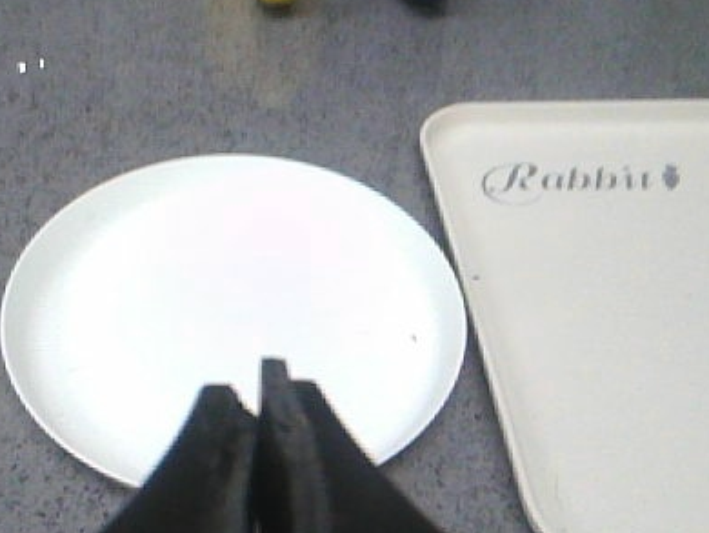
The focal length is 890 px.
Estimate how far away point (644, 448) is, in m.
0.331
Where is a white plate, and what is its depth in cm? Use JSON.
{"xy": [199, 268], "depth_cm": 39.9}
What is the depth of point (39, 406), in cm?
32.6
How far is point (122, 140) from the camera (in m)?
0.469
